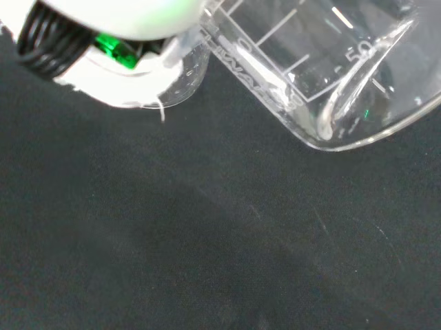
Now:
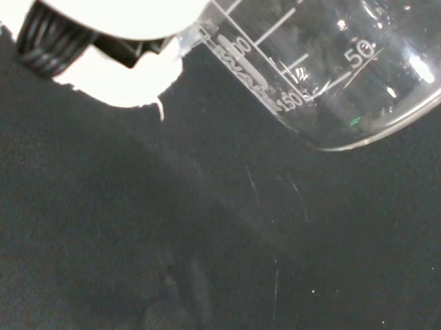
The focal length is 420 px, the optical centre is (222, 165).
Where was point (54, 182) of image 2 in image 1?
[108, 233]
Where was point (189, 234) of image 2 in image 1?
[253, 287]
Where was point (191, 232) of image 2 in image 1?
[255, 283]
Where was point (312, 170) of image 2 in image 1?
[399, 208]
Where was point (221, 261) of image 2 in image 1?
[297, 320]
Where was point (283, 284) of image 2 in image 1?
out of view
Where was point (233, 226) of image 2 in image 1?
[307, 277]
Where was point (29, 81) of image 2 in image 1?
[87, 140]
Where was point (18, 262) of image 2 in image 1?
[72, 316]
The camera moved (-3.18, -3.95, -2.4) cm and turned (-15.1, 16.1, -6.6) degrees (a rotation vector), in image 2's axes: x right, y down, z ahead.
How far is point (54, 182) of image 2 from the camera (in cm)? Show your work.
Match in image 1: (108, 233)
Lens distortion: small
With the camera's turn undone = (108, 233) rotated by (15.1, -16.1, 6.6) degrees = (-34, 100)
Parallax in x = -34 - 54 = -88 px
Pixels from centre = -34 - 222 = -256 px
Depth = (focal length × move right - pixels from centre × move ahead) / parallax = (420 × (-3.18) - (-256) × (-2.4)) / (-88) = (-1335.6 - 614.4) / (-88) = -1950 / (-88) = 22.2 cm
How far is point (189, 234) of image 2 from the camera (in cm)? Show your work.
Match in image 1: (253, 287)
Lens distortion: small
With the camera's turn undone = (253, 287) rotated by (15.1, -16.1, 6.6) degrees = (127, 170)
Parallax in y = 170 - 234 = -64 px
Pixels from centre = 170 - 165 = 5 px
Depth = (focal length × move down - pixels from centre × move ahead) / parallax = (420 × (-3.95) - 5 × (-2.4)) / (-64) = (-1659 - (-12)) / (-64) = -1647 / (-64) = 25.7 cm
